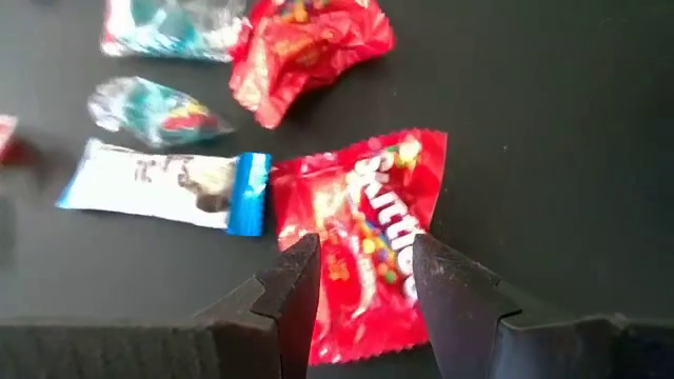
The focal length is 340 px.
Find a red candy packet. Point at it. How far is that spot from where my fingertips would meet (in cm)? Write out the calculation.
Where the fingertips would meet: pixel (370, 252), depth ≈ 11.0 cm
Red candy packet: pixel (356, 194), depth ≈ 12.9 cm
Forward = object depth − fingertip depth = 12.9 − 11.0 = 1.9 cm
Right of the fingertips ≈ -0.4 cm
Down from the fingertips ≈ -1.8 cm
Straight-line distance = √(forward² + right² + down²) = √(1.9² + (-0.4)² + (-1.8)²) = 2.6 cm
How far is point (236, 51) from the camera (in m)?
0.154
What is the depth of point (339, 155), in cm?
13.8
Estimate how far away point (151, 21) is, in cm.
16.4
